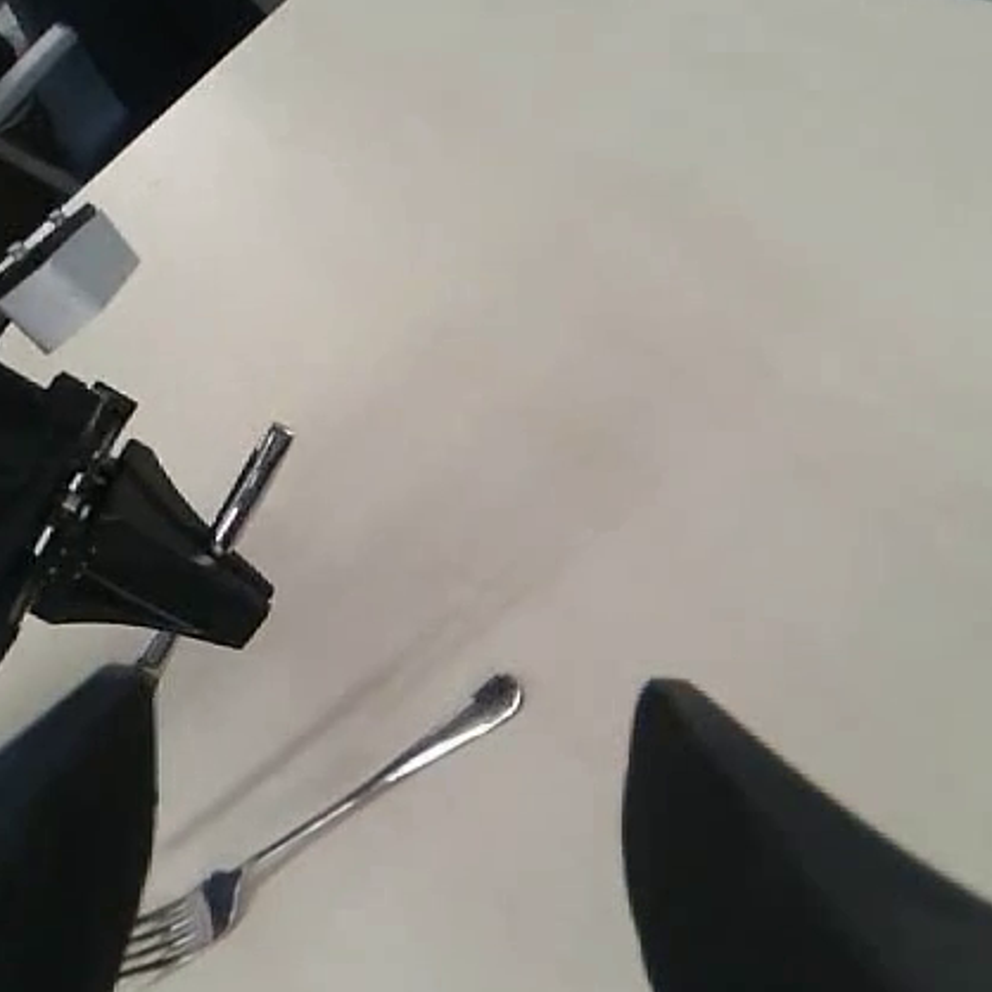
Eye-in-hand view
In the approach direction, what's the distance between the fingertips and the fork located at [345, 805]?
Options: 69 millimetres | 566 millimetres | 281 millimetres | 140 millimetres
281 millimetres
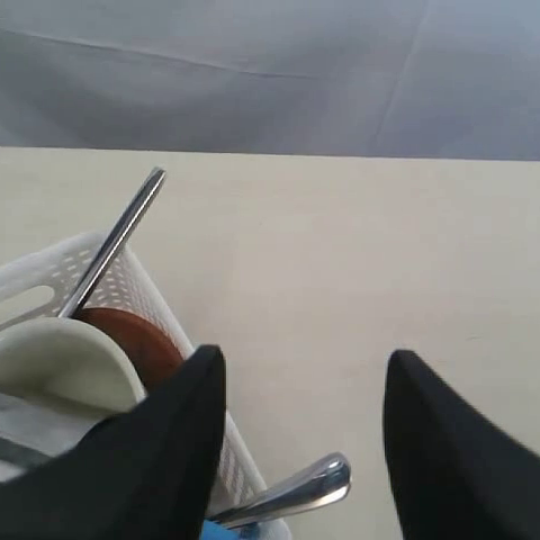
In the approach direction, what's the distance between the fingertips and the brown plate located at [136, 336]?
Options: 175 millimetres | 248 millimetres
175 millimetres
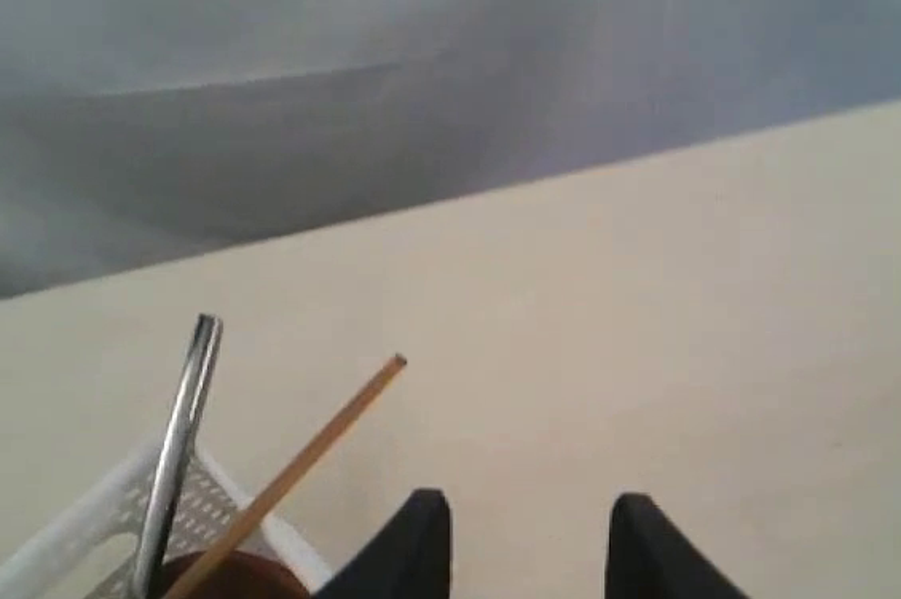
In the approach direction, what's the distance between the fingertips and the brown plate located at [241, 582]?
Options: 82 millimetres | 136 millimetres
136 millimetres
